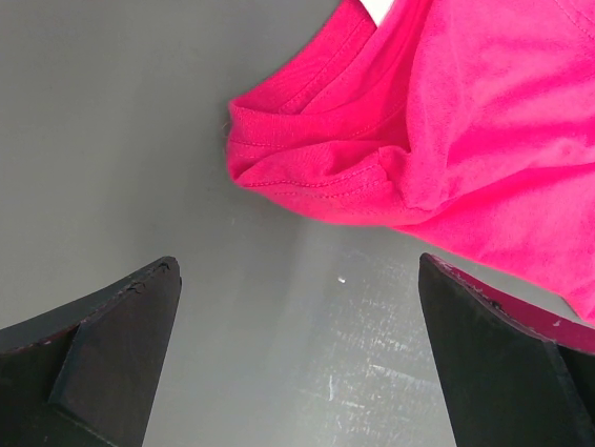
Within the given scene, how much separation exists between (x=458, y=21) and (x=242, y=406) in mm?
245

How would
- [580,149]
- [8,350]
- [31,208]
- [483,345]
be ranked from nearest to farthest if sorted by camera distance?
1. [8,350]
2. [483,345]
3. [31,208]
4. [580,149]

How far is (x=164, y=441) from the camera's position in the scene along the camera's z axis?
0.219 m

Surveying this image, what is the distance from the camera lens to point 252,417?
22.6cm

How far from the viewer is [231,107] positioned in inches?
8.11

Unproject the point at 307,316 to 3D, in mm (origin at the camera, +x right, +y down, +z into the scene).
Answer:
(5, 51, 228)

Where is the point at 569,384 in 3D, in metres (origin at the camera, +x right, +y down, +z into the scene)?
(0.044, 0.026, 0.066)

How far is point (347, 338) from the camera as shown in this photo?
0.761 feet

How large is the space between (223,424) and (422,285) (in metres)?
0.144

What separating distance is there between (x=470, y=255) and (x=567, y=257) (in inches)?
2.21

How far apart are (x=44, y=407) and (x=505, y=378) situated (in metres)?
0.090

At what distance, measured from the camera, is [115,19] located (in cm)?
20.7

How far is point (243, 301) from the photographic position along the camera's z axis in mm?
223

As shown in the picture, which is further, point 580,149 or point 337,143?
point 580,149

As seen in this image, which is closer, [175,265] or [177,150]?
[175,265]

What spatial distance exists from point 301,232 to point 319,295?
0.036m

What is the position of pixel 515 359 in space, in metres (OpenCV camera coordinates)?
(0.043, 0.027, 0.082)

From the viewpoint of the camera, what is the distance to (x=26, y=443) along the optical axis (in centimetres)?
7.1

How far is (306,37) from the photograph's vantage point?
22.1cm

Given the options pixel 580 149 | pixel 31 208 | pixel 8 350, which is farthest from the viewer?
pixel 580 149

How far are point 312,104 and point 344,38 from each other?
42mm

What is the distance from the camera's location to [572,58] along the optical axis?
0.242 meters

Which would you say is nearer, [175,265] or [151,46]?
[175,265]
